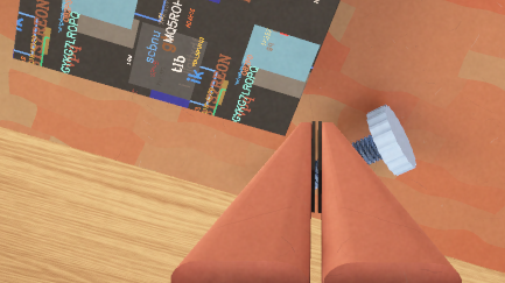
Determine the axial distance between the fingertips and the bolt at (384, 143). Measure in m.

0.174 m.

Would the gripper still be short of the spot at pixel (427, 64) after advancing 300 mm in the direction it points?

No.

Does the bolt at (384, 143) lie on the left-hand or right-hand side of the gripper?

Right.

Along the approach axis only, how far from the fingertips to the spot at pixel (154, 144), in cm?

21.4 cm.

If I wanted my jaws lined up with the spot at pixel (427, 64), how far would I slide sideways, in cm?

Right 7.7 cm.

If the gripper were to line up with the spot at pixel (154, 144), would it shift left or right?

Left.

